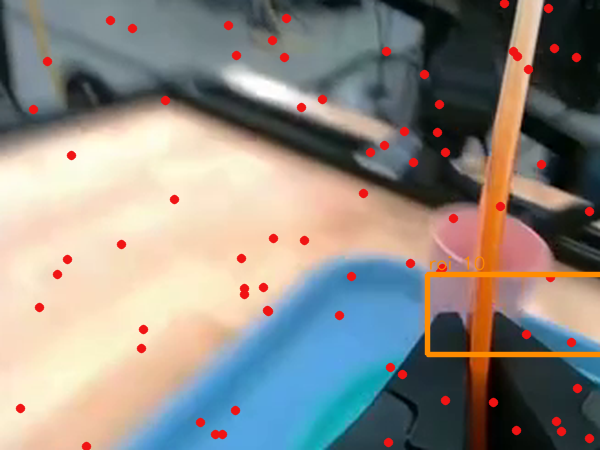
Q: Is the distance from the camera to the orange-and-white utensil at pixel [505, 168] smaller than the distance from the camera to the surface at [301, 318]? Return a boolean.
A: true
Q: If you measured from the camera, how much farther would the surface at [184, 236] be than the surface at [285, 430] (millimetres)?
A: Looks like 173mm.
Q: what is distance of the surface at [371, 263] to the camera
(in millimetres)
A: Looks like 505mm.
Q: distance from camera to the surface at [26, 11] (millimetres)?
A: It's about 3422mm away.
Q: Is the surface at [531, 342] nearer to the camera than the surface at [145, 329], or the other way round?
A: The surface at [531, 342], by the look of it.
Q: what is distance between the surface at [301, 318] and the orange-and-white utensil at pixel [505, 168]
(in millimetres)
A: ~379mm
